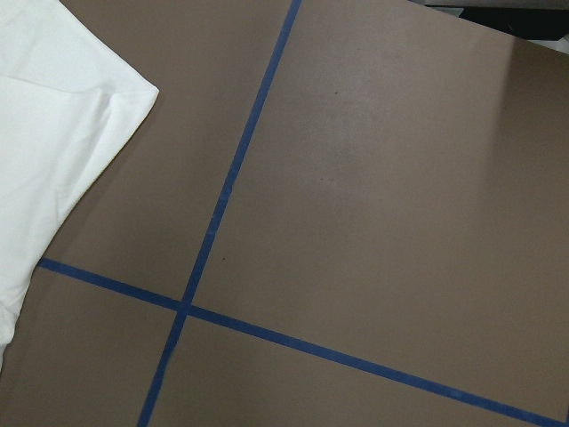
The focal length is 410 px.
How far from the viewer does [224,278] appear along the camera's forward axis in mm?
408

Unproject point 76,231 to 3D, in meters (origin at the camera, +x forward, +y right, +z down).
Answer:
(0.407, -0.207, 0.019)

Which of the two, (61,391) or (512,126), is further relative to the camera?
(512,126)

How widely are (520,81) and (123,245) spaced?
0.468 metres

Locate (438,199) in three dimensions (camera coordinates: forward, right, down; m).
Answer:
(0.436, 0.162, -0.013)

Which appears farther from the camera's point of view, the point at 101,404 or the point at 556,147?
the point at 556,147

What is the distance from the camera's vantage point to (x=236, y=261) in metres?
0.412

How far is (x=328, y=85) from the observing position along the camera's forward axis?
449mm

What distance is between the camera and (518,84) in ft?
1.524

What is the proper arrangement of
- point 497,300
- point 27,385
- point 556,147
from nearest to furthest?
point 27,385, point 497,300, point 556,147

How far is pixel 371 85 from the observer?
1.485 ft

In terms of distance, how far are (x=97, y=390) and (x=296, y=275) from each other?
21.5 centimetres

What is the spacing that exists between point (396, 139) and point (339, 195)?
0.089 meters

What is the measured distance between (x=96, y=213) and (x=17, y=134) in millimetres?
117

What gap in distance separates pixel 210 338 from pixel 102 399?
11.2cm

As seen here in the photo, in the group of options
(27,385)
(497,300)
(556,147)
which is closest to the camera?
(27,385)

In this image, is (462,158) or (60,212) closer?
(60,212)

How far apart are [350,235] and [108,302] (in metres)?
0.248

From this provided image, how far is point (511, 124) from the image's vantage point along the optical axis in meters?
0.456

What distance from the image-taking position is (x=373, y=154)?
0.440 metres

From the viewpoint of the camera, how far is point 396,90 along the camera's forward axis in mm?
454

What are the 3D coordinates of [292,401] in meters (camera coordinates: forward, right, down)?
(0.393, 0.007, 0.181)

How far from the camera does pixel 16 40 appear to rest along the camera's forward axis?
0.434m
